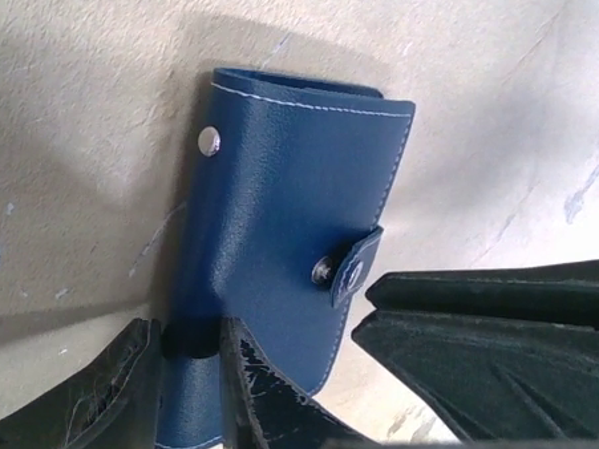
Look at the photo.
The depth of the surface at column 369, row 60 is 177 millimetres.
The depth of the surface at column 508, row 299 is 164 millimetres.
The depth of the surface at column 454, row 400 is 161 millimetres.
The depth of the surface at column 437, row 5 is 188 millimetres.
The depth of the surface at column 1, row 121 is 107 millimetres.
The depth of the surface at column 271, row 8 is 143 millimetres.
